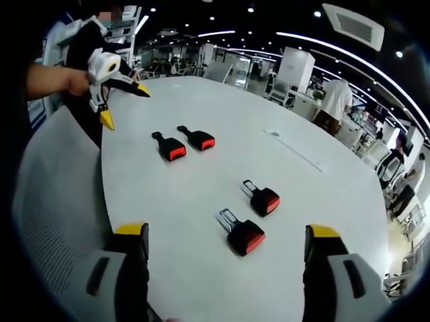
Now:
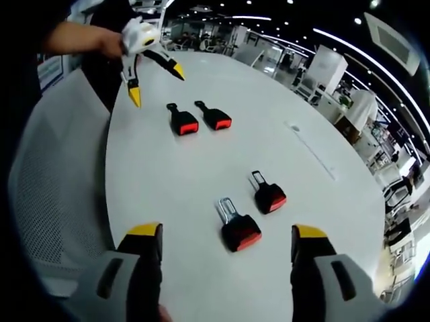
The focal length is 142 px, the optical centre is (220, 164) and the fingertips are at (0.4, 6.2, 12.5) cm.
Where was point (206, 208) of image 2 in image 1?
[208, 221]
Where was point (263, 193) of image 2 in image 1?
[257, 198]
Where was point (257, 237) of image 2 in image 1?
[262, 238]
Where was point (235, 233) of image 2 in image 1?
[241, 238]
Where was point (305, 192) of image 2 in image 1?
[297, 190]
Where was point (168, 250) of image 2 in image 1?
[178, 263]
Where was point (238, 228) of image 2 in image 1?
[242, 233]
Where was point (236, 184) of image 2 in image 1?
[230, 195]
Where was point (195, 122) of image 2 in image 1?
[181, 146]
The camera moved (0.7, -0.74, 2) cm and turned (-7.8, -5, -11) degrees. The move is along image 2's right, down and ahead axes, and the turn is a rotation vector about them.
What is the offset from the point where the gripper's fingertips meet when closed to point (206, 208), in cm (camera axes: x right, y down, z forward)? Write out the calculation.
In image 1: (208, 221)
Lens distortion: too large to triangulate
Estimated depth ≈ 22.2 cm
Right of the camera ≈ -2.2 cm
Down from the camera ≈ 7.1 cm
From the fingertips = (right, down, depth) - fingertips = (-2.2, 7.1, 22.2) - (0.4, 6.2, 12.5) = (-2.6, 0.9, 9.7) cm
Is that point where the fingertips would close? no
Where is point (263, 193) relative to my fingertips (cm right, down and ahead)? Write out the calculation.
In image 1: (257, 198)
Lens distortion: small
Corrected for the turn = (257, 198) rotated by (7.8, 5, 11) degrees = (264, 186)
Shift in y = 186 - 193 = -7 px, too small to triangulate
Estimated depth ≈ 23.8 cm
Right of the camera ≈ 7.5 cm
Down from the camera ≈ 5.1 cm
From the fingertips = (right, down, depth) - fingertips = (7.5, 5.1, 23.8) - (0.4, 6.2, 12.5) = (7.1, -1.1, 11.3) cm
Is that point where the fingertips would close? no
